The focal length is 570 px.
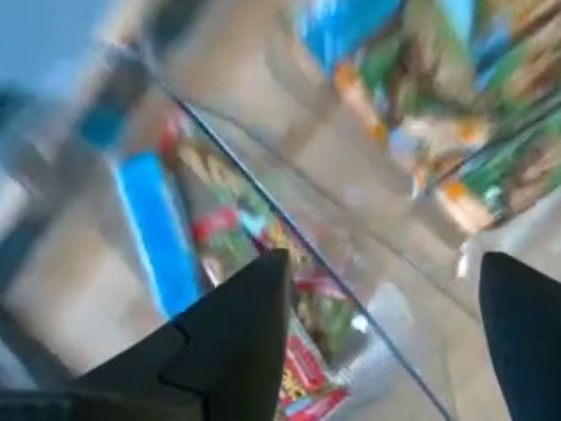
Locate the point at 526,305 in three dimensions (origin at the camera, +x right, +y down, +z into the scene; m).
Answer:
(0.038, 0.015, 0.084)

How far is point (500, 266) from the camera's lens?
0.315 ft

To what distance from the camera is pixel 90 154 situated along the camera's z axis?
35.6 centimetres

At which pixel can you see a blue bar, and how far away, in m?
(155, 229), 0.337 m

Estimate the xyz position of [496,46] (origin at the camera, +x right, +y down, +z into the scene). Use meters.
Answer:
(0.103, -0.078, 0.258)

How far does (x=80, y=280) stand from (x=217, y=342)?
333 millimetres

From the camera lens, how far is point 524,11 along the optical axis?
0.829 ft

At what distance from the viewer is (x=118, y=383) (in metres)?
0.063

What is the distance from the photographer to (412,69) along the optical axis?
28.0cm

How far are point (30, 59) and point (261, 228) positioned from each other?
0.555 ft

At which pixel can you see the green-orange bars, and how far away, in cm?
(533, 108), 26.1 cm

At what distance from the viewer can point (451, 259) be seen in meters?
0.305

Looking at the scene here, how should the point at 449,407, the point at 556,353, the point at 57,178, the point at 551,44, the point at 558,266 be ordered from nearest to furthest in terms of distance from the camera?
the point at 556,353 < the point at 551,44 < the point at 558,266 < the point at 449,407 < the point at 57,178

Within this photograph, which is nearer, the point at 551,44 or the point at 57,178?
the point at 551,44

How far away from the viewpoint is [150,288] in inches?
14.02

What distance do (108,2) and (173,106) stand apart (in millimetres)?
67

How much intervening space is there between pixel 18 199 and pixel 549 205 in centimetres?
30.5

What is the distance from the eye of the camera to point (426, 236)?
0.306m

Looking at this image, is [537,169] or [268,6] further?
[268,6]
